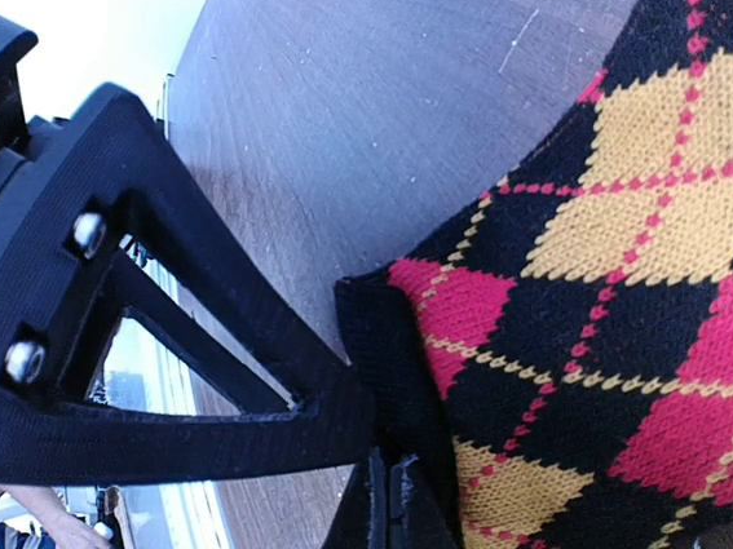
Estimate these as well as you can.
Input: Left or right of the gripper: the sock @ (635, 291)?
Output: My answer: right.
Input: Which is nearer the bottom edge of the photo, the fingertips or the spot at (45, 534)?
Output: The spot at (45, 534) is nearer the bottom of the photo than the fingertips.
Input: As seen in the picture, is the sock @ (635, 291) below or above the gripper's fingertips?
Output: The sock @ (635, 291) appears above the gripper's fingertips in the picture.
